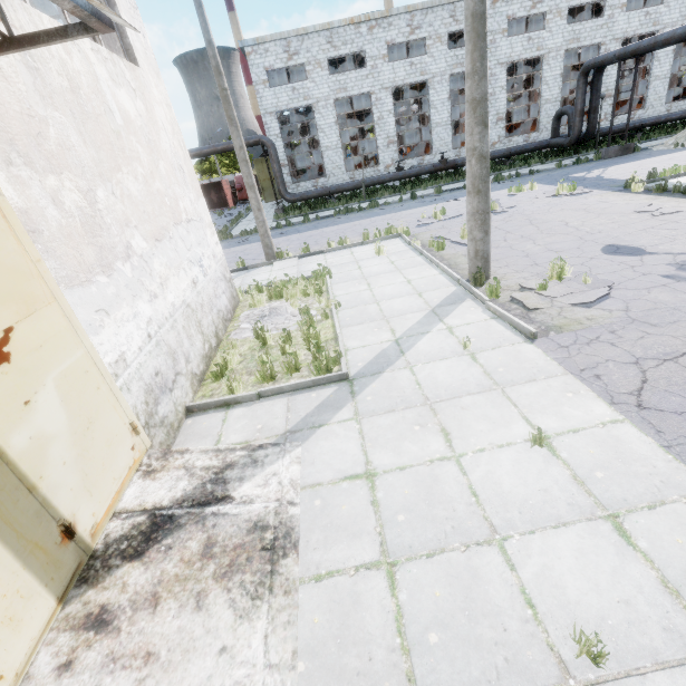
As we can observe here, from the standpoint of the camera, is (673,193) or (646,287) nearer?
(646,287)

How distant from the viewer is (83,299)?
4.00m

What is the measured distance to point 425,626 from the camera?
8.86 ft

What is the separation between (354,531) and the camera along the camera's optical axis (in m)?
3.48

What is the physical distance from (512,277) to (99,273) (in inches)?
312

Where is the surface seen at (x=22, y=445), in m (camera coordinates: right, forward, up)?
(-2.60, 2.92, -0.83)

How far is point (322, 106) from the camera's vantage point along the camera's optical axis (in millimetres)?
27267

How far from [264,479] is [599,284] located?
23.4 feet

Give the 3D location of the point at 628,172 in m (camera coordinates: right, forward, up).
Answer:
(13.24, 16.43, 7.91)

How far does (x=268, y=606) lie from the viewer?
2.99 metres

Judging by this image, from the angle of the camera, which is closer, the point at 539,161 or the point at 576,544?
the point at 576,544

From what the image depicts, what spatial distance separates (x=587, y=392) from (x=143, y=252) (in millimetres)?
6601

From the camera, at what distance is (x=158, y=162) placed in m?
6.86

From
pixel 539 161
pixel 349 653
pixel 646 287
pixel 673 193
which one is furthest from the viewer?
pixel 539 161

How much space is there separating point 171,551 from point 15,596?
1.09 meters

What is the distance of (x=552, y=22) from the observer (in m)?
26.2

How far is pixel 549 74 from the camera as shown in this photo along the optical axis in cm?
2766

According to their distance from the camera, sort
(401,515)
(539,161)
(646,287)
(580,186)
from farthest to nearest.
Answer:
(539,161) > (580,186) > (646,287) > (401,515)

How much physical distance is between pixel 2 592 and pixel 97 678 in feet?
2.98

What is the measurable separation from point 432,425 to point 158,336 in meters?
4.21

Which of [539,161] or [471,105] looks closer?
[471,105]

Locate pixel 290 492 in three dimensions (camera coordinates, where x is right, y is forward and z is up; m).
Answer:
(-0.59, 4.02, -1.68)

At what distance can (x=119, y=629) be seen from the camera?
2830 millimetres
